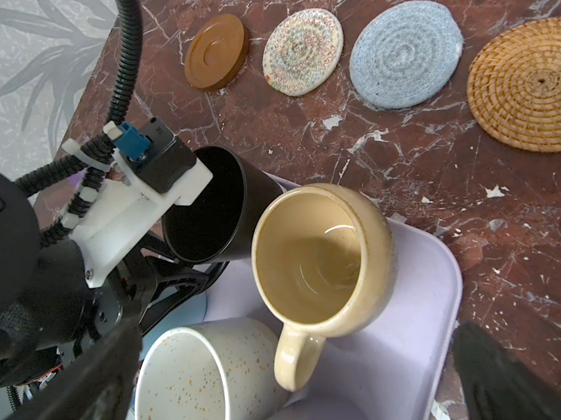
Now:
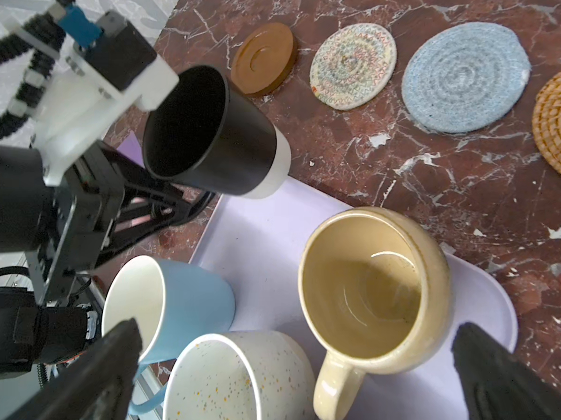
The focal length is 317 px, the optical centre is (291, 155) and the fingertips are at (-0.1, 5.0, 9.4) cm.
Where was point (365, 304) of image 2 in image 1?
[321, 276]
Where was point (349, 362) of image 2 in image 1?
[304, 329]
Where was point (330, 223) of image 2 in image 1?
[278, 202]
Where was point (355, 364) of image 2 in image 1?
[309, 330]
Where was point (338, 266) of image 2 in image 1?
[293, 244]
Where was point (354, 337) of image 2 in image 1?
[310, 307]
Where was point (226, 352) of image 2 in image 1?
[196, 344]
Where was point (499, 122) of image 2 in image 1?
[438, 94]
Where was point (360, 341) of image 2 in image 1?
[315, 309]
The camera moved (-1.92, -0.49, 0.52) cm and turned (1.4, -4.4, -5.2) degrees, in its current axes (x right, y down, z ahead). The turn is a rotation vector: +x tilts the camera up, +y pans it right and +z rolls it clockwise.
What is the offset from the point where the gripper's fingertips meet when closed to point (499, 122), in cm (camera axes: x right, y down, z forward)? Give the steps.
In image 1: (438, 94)
Lens distortion: small
Corrected for the turn = (438, 94) rotated by (-1.4, 4.4, 5.2) degrees = (473, 115)
Parallax in x = 473 - 499 = -26 px
Pixels from centre = 473 - 291 = 182 px
Depth = (focal length · move right - pixels from centre · move ahead) / parallax = (317 · (-1.92) - 182 · 0.52) / (-26) = (-608.64 - 94.64) / (-26) = -703.28 / (-26) = 27.0 cm
Right of the camera ≈ 17.7 cm
Down from the camera ≈ -2.6 cm
From the fingertips = (right, down, depth) - fingertips = (17.7, -2.6, 27.0) - (-0.1, 5.0, 9.4) = (17.8, -7.6, 17.6) cm
If I closed now, would that point be between the fingertips? no
